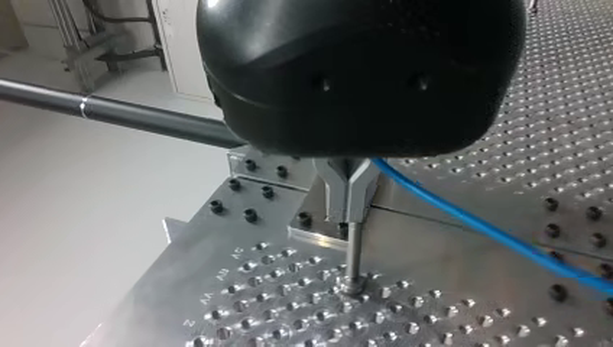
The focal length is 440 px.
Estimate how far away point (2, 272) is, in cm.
122.8
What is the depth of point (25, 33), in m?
2.318
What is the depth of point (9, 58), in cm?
230.9
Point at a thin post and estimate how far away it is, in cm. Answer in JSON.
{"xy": [354, 256], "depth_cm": 26.3}
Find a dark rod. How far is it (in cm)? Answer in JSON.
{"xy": [109, 109], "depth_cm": 53.1}
